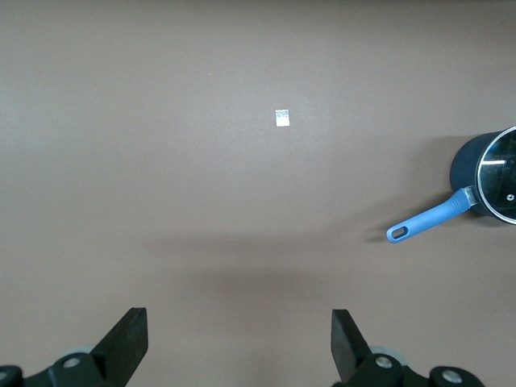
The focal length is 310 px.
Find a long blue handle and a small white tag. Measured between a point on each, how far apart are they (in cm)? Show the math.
Long blue handle: at (457, 205), depth ≈ 52.0 cm
Small white tag: at (282, 114), depth ≈ 59.2 cm
Difference in the image plane ≈ 33.5 cm
Depth difference = 59.2 - 52.0 = 7.2 cm
Distance = sqrt(difference in the image plane^2 + depth difference^2) = sqrt(33.5^2 + 7.2^2) = 34.3 cm
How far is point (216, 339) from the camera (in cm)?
63.0
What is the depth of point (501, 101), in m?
0.587
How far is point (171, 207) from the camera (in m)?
0.608
